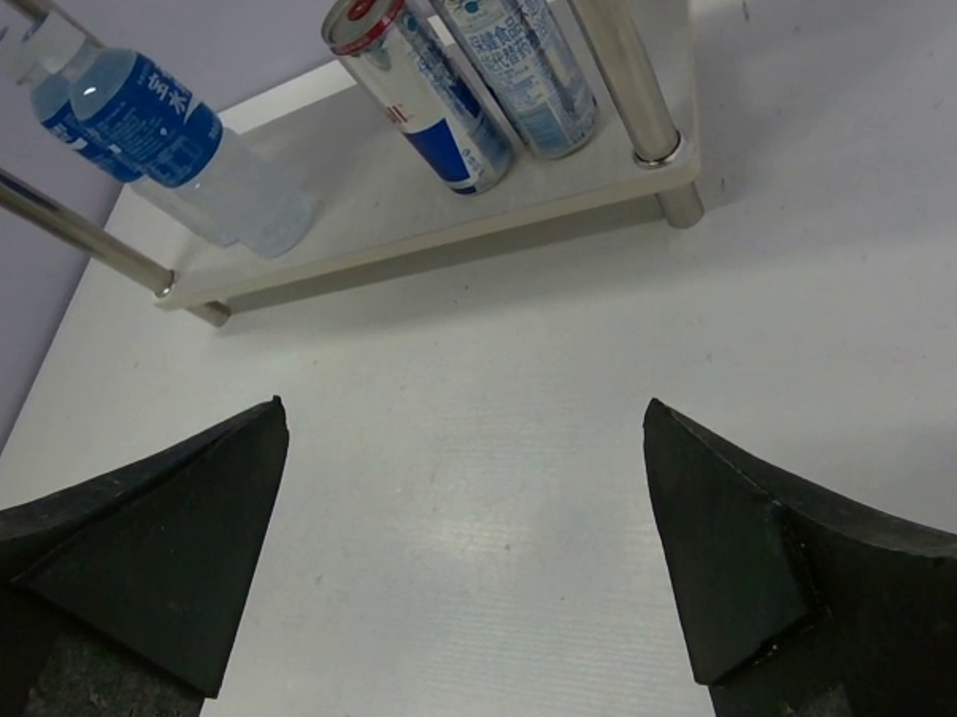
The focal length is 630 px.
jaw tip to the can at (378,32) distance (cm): 25.2
